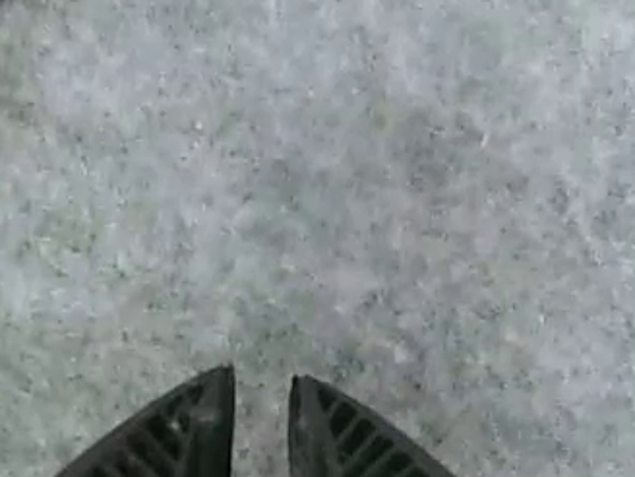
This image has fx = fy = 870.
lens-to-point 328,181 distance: 18 cm
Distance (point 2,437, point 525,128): 13 cm
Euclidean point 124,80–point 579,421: 12 cm
